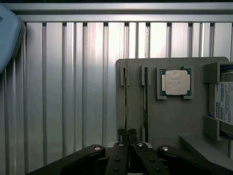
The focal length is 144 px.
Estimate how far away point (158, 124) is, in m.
0.266
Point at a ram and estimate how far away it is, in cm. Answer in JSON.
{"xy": [126, 98], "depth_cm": 26.5}
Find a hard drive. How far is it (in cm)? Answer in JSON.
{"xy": [222, 104], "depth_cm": 22.0}
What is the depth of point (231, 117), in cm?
20.3
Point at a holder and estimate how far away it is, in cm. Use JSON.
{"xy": [167, 120], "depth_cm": 26.5}
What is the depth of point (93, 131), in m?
0.278
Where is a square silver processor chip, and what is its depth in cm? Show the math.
Position in the image: (176, 82)
Edge pixels: (177, 70), (177, 95)
Size in pixels = 95 - 70 = 25 px
True size ≈ 4.3 cm
Depth = focal length · true size / size in pixels = 144 · 4.3 / 25 = 24.8 cm
